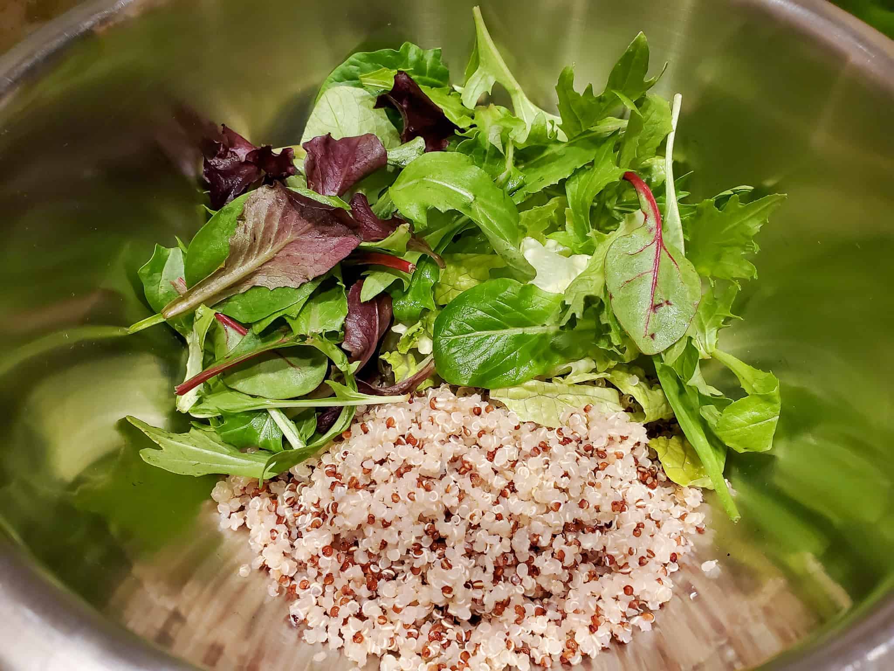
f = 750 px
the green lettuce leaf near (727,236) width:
3.0 cm
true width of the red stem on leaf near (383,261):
0.4 cm
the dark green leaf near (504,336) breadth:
3.5 cm
